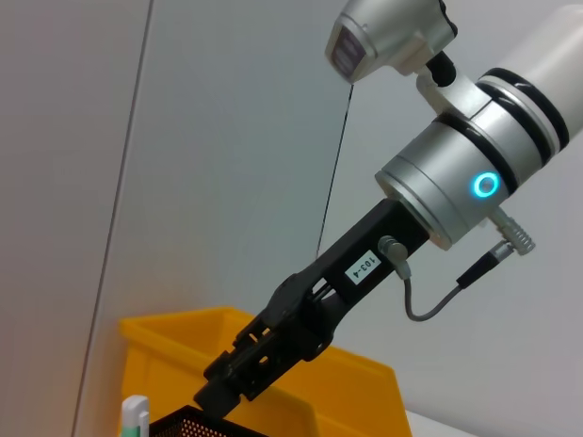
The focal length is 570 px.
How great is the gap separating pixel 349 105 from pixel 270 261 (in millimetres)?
256

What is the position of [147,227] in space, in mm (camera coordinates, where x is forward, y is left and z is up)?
(482, 121, -8)

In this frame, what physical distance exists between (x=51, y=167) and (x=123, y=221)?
0.083m

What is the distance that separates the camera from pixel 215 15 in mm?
502

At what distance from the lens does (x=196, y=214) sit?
537 millimetres

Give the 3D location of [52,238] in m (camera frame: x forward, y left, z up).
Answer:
(0.398, 0.165, -0.014)

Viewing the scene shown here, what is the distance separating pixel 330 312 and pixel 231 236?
0.298m

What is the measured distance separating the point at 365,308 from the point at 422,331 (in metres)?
0.081

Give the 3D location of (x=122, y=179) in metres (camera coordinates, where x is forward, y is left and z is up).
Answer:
(0.445, 0.130, 0.030)

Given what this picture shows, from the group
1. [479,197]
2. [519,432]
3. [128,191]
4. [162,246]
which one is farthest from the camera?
[519,432]

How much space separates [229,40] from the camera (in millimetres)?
528

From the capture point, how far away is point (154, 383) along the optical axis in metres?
0.448

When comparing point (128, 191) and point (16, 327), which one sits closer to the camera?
point (16, 327)

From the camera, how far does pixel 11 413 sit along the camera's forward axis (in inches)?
15.71

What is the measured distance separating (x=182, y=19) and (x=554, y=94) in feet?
0.983

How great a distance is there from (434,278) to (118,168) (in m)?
0.460

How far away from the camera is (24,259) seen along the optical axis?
382mm

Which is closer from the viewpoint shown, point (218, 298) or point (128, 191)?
point (128, 191)

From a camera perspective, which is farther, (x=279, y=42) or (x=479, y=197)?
(x=279, y=42)

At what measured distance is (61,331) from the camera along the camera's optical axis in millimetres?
423

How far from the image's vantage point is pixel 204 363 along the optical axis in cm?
41.7

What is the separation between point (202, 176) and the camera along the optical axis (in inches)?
21.04

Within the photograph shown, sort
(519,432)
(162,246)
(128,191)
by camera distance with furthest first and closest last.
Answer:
1. (519,432)
2. (162,246)
3. (128,191)
